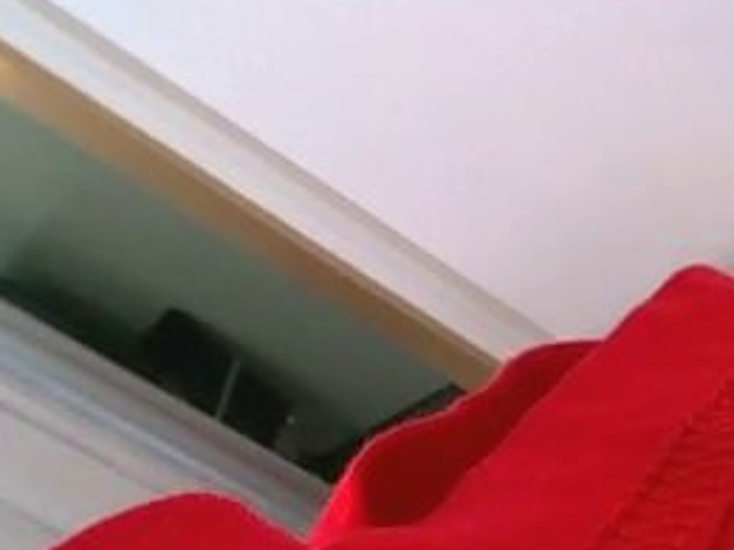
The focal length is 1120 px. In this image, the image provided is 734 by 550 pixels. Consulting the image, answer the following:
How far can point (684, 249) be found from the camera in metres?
0.71

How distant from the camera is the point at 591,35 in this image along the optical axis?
610mm

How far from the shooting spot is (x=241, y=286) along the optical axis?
12.173 feet

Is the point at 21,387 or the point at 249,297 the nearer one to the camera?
the point at 21,387

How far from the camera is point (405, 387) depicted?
3.86 m

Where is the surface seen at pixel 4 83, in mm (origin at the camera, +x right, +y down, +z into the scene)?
(-251, -131, 803)

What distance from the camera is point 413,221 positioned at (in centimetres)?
79.5

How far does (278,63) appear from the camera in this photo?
2.348 feet

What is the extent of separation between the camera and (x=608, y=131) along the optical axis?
660 mm

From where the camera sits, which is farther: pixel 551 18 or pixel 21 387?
pixel 21 387

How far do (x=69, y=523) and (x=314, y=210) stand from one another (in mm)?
352

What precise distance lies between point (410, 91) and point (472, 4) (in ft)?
0.28

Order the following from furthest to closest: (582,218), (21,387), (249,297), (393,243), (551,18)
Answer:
(249,297)
(21,387)
(393,243)
(582,218)
(551,18)

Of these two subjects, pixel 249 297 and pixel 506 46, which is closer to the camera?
pixel 506 46

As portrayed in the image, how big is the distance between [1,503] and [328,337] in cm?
286.9

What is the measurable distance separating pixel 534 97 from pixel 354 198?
0.596 feet

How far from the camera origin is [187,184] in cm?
82.7

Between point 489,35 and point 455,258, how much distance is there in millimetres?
213

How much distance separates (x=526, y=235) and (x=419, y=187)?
80 mm

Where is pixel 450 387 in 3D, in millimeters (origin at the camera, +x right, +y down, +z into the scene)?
(287, 390, 3779)

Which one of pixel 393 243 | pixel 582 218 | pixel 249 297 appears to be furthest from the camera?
pixel 249 297

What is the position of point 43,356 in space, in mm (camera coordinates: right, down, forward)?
(-273, 71, 954)

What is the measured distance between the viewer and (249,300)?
3765 mm
